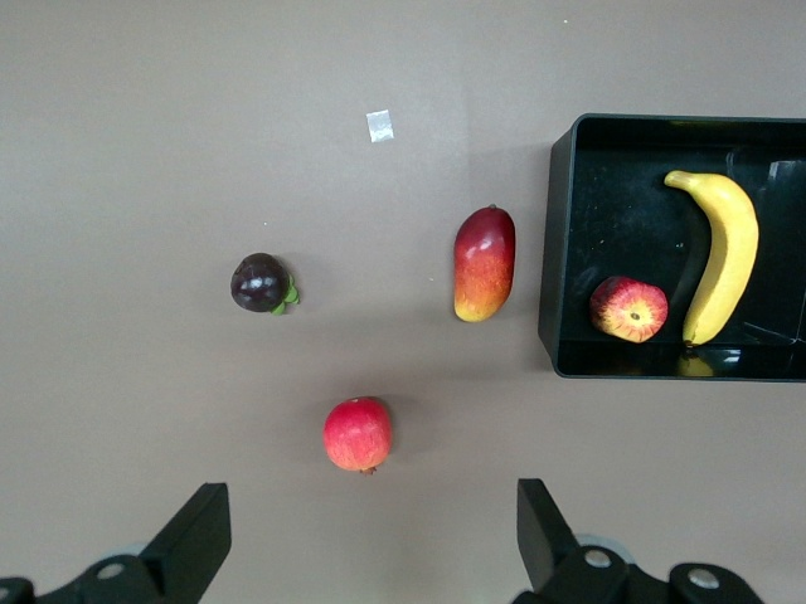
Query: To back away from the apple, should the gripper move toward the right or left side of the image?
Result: left
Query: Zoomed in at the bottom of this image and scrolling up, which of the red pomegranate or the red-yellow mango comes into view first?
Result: the red pomegranate
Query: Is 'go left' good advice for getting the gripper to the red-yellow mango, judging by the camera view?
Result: no
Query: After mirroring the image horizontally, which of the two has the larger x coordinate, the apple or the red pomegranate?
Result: the red pomegranate
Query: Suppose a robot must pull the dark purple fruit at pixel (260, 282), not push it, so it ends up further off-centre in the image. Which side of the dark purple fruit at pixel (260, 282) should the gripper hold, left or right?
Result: left
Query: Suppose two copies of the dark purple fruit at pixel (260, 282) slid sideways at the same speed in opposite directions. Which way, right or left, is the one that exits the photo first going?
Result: left
